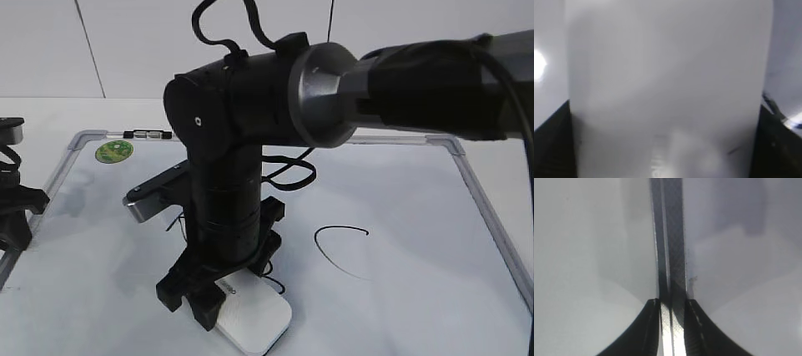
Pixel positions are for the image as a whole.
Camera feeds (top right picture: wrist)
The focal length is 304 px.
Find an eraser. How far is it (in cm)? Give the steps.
Position in the image: (667, 52)
Edge pixels: (569, 83), (763, 83)
Span in the image = 763 - 569 = 194 px
Actual span ≈ 6.0 cm
Depth = focal length × actual span / span in the image = 304 × 6.0 / 194 = 9.4 cm
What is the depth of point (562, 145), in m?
0.092
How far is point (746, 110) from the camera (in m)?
0.095
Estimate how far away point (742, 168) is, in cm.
10.0
